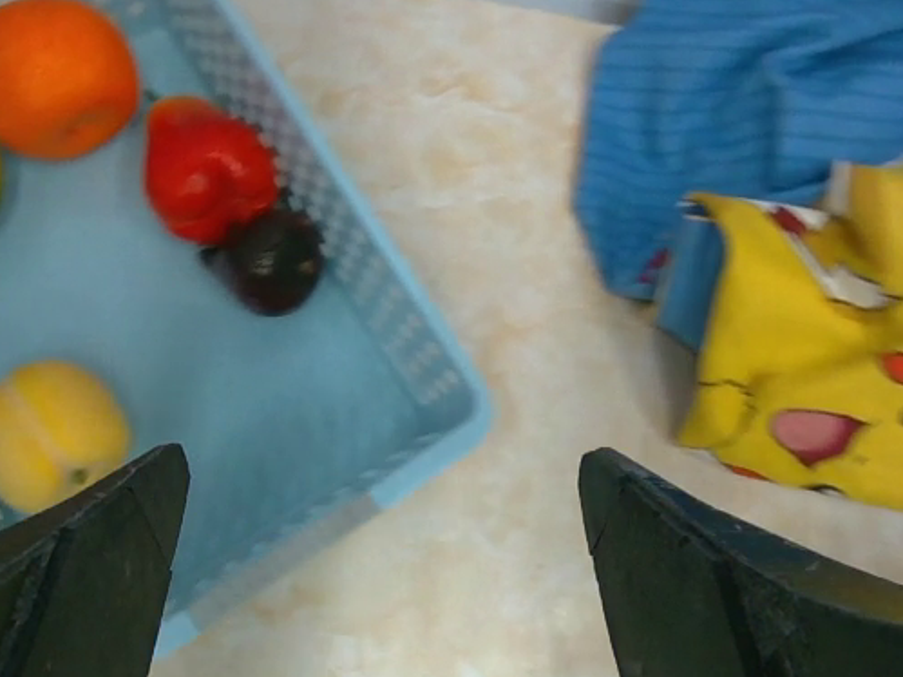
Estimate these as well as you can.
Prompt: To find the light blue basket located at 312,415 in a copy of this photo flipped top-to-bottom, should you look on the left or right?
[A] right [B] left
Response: B

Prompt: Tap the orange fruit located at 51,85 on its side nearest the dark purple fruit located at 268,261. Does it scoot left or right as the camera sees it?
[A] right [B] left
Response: B

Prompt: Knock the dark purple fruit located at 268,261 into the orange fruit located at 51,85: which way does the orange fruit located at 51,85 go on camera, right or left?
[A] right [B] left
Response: B

